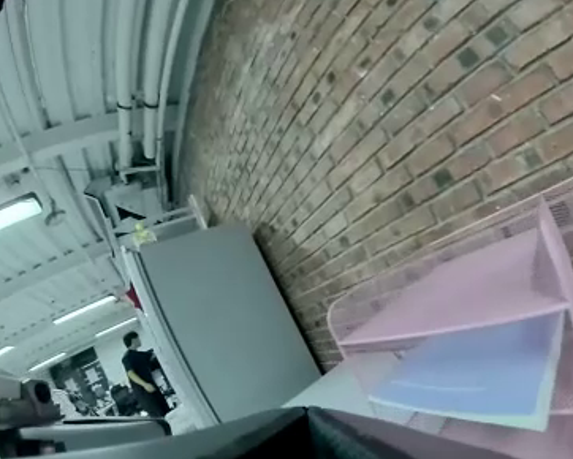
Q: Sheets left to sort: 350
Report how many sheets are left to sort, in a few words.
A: 350 sheets
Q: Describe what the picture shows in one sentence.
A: A tilted view of an indoor workspace shows a brick wall, a pink mesh tray holding blue and pink sheets, a large grey cabinet-like object, and a person in dark clothes standing in the background under strip lights.
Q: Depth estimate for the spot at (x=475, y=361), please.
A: The spot at (x=475, y=361) sits about 6.5 in away.
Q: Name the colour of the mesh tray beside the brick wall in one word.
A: Pink
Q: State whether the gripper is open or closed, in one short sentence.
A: The gripper appears to be closed.
